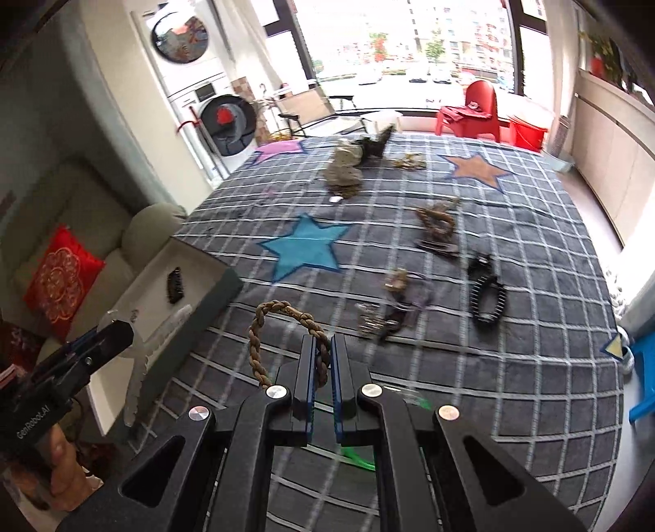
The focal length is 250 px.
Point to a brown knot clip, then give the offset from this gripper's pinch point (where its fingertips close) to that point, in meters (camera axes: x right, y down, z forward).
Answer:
[436, 223], offset (0.149, -0.109, 0.167)

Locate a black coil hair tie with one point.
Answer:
(487, 295)

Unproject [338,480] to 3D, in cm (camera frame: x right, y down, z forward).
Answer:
(1.5, 16.4, 15.6)

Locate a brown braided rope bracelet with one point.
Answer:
(283, 323)

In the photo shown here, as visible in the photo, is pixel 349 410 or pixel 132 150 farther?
pixel 132 150

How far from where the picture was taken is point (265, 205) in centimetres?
42.6

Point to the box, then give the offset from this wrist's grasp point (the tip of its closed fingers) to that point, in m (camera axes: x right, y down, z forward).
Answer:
[164,287], offset (-0.257, -0.024, 0.227)

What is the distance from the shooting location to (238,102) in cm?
146.8

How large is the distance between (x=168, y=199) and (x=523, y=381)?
127.5 centimetres

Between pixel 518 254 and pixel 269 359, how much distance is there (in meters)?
0.316

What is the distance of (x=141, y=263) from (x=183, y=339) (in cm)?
51.7

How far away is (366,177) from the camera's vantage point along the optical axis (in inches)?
15.98

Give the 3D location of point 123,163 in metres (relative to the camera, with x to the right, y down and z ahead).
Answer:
(-0.818, -0.481, 0.719)

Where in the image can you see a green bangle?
(360,454)

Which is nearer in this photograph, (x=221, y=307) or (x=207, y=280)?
(x=221, y=307)

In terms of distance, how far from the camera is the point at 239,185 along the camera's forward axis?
1.703 feet

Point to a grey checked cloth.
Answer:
[512, 327]

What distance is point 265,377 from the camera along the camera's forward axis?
0.417 ft

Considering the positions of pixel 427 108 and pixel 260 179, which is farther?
pixel 427 108

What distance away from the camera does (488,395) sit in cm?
16.5

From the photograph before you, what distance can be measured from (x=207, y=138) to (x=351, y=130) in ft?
2.910

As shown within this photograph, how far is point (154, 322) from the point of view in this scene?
314 mm

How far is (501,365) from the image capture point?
0.578ft
